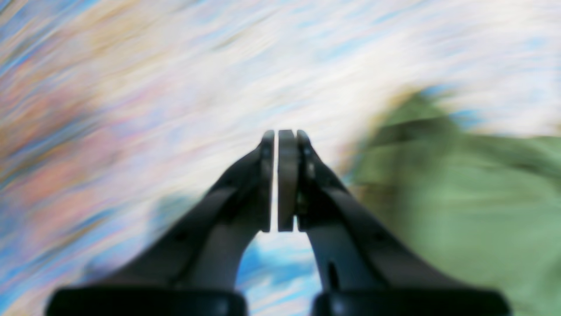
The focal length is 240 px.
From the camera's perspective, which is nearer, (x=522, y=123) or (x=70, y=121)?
(x=70, y=121)

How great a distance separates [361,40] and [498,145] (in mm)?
185

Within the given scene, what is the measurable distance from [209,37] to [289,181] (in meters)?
0.200

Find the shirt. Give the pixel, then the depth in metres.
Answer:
(460, 197), 0.242 metres

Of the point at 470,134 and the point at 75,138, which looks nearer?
the point at 75,138

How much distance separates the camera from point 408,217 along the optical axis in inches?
9.11

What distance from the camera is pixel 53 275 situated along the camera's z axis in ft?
0.609

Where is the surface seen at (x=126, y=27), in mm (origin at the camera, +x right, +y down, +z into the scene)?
(-150, -126, 223)

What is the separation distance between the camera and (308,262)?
212 mm

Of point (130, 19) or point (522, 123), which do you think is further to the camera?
point (522, 123)

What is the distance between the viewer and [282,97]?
0.758 feet

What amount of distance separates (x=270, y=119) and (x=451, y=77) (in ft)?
0.679

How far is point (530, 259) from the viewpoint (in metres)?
0.239

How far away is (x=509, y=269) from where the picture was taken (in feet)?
0.777

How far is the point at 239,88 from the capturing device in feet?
0.745

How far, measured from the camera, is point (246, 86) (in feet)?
0.749

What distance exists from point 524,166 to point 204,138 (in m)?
0.334

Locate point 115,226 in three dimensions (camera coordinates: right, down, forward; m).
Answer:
(-0.141, 0.055, 0.196)
